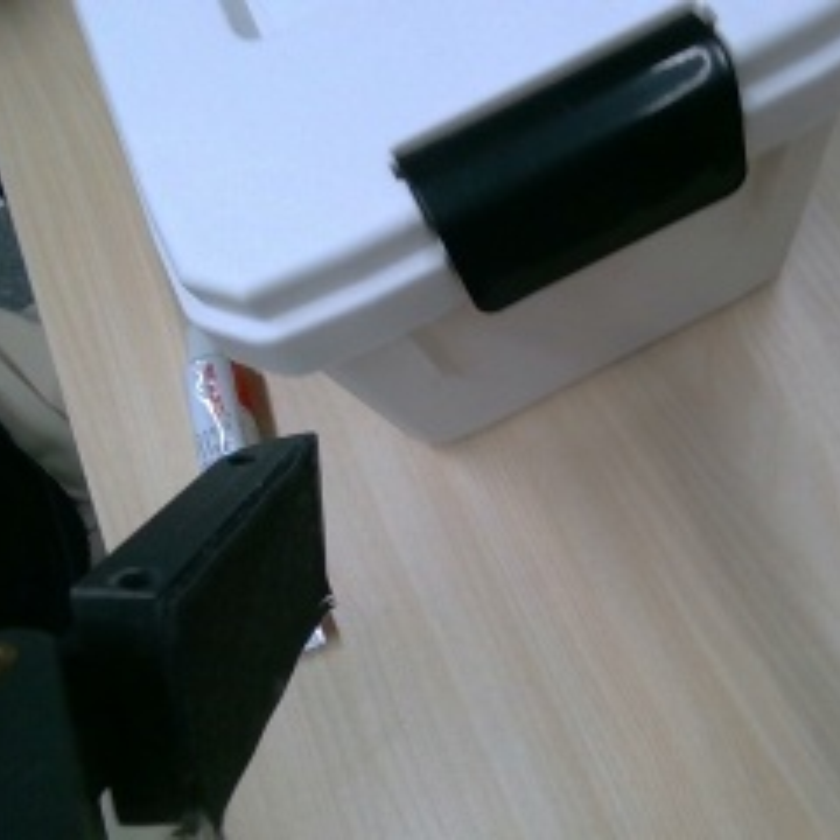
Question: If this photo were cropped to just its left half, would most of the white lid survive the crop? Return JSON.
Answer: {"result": "yes"}

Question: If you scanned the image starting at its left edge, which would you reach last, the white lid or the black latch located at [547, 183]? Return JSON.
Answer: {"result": "the black latch"}

